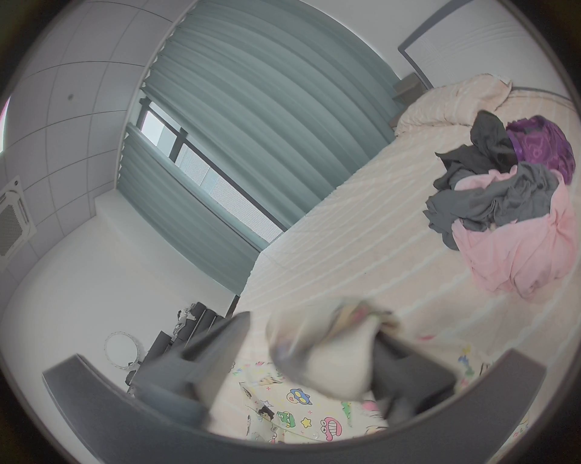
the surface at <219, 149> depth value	1.34 m.
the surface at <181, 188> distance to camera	1.59 m.
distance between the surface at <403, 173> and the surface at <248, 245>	1.69 m.
